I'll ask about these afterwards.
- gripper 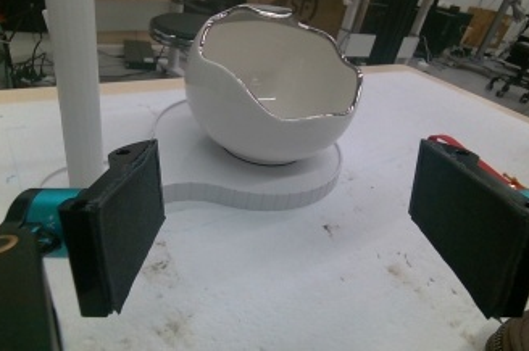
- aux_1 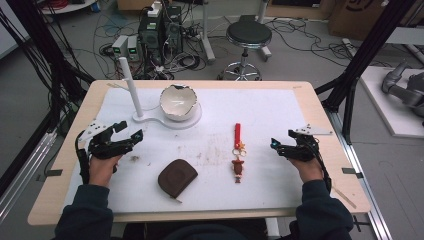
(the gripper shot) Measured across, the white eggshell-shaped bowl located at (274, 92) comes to twelve centimetres.
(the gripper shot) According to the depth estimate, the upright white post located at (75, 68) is seventeen centimetres from the camera.
